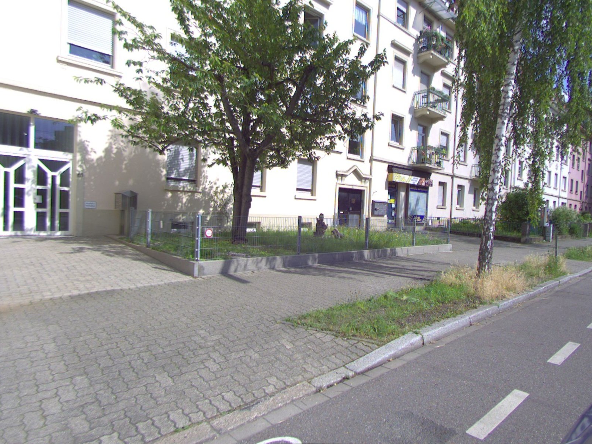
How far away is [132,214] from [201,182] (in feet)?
12.7

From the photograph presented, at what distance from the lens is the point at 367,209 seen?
1943cm

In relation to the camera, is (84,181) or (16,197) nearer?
(16,197)

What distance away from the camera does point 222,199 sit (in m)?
13.8

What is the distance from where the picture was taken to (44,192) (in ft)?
34.2

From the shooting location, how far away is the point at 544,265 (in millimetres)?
9155

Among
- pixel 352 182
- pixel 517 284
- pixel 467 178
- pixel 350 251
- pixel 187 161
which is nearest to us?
pixel 517 284

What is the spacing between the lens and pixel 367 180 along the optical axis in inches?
759

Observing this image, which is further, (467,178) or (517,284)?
(467,178)

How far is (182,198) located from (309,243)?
17.4 feet

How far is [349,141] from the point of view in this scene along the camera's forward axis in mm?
18244

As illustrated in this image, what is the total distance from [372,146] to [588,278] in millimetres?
12077

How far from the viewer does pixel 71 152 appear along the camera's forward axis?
35.4 ft

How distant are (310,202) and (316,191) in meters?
0.65

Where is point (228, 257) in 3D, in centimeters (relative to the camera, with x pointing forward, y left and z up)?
(731, 133, -68)

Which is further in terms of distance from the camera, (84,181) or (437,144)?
(437,144)

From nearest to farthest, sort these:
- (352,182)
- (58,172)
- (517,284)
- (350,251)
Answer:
1. (517,284)
2. (350,251)
3. (58,172)
4. (352,182)

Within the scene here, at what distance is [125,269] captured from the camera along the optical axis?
22.6ft

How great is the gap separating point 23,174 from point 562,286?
45.0 ft

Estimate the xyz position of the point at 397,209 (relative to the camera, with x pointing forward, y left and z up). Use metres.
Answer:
(21.46, -6.02, 0.74)

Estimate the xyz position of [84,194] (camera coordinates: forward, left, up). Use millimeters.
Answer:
(10922, 6116, 784)

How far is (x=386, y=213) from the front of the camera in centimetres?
2019

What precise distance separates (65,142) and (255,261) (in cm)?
710
